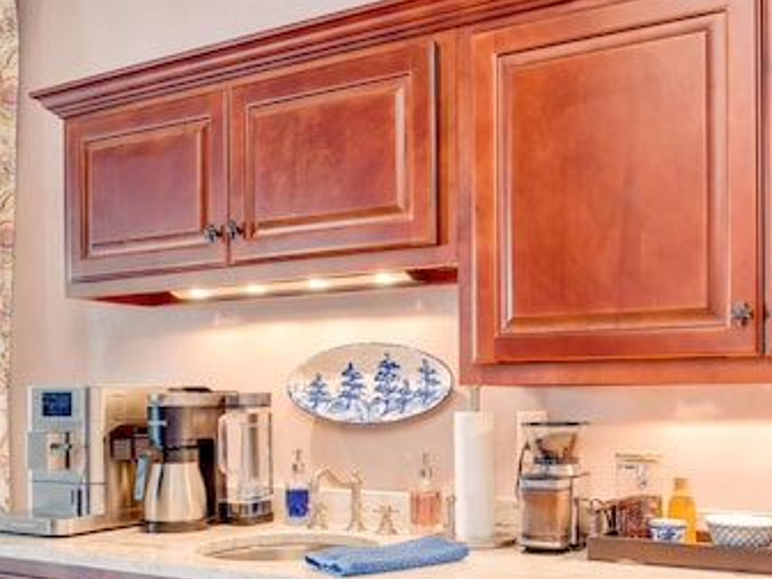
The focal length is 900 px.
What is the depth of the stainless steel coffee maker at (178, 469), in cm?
232.2
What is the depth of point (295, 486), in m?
2.46
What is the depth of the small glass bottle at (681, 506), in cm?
193.6
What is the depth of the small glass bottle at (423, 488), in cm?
227.1
